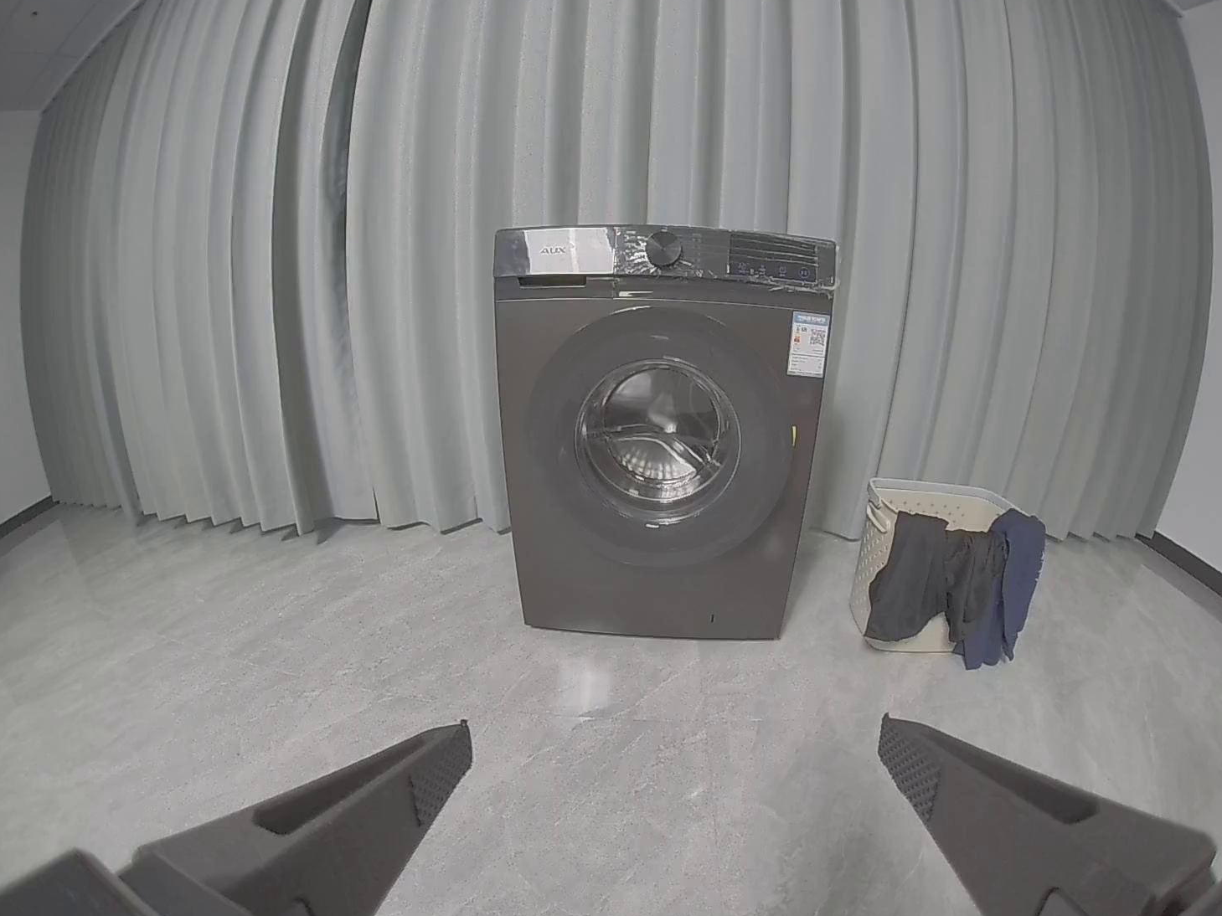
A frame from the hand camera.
- Estimate the dark grey washing machine's real width, not how big it looks in the image. Measure in cm. Just the number.
= 57.9
- The black garment at (937, 571) from the cream laundry basket at (965, 508), distance? Measure in cm. Just the number.
= 35.8
- Seen from the camera, which is farther off, the navy garment at (1021, 535) or the cream laundry basket?
= cream laundry basket
